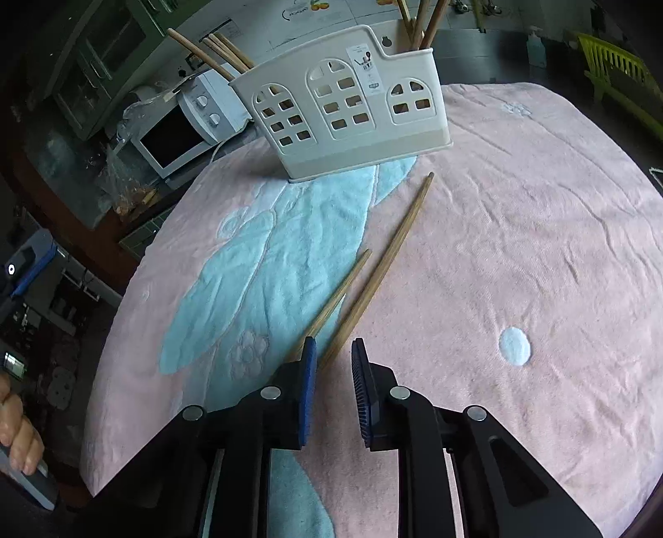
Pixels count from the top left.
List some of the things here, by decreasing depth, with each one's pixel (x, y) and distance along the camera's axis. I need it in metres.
- white microwave oven: [205, 112]; 0.571 m
- white plastic basket: [348, 99]; 0.187 m
- wooden chopstick: [316, 325]; 0.159 m

